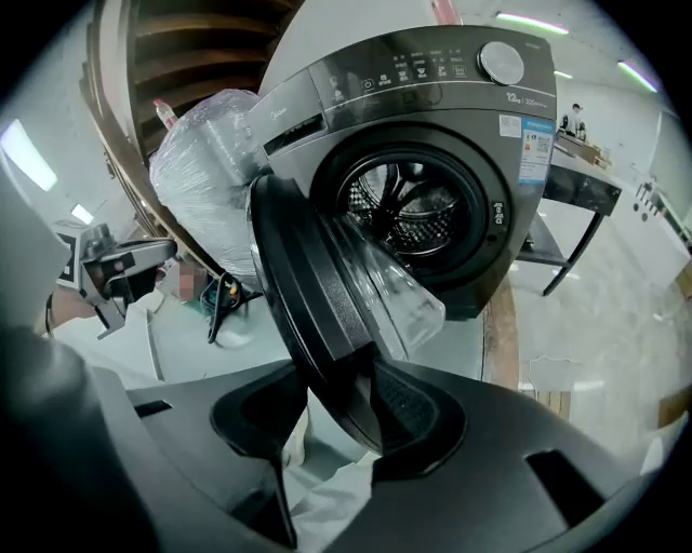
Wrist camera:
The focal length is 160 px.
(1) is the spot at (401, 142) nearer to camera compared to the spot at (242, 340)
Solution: yep
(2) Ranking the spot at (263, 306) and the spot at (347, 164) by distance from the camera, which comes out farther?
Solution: spot at (263, 306)
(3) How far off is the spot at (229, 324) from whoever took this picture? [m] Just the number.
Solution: 1.101
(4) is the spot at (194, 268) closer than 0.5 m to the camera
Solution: nope
